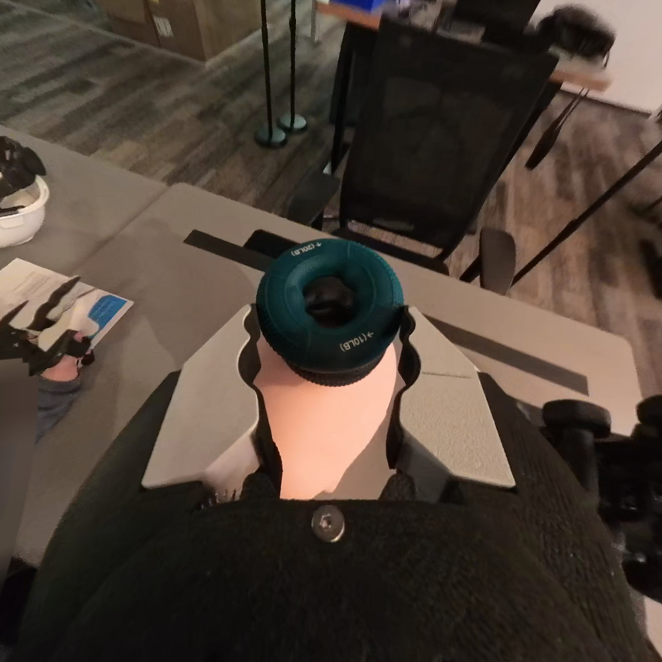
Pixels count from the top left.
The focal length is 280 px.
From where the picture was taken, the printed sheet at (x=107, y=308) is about 0.55m away.
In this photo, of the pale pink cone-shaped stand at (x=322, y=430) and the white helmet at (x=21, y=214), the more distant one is the white helmet.
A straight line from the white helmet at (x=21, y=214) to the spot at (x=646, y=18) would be 4.96m long.
